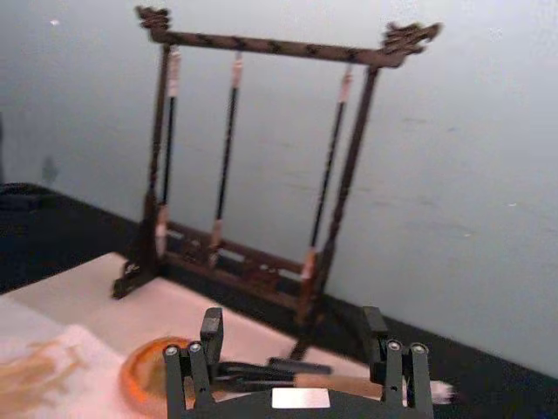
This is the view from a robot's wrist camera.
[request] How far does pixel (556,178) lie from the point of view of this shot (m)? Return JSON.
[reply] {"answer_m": 0.404}
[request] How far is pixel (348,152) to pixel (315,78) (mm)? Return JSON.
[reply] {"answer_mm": 200}
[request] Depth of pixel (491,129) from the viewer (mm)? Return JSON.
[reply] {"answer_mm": 421}
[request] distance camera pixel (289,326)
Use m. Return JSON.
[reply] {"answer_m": 0.459}
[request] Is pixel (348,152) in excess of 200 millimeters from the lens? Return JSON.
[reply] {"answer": true}
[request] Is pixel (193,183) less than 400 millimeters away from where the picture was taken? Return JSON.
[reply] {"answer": false}
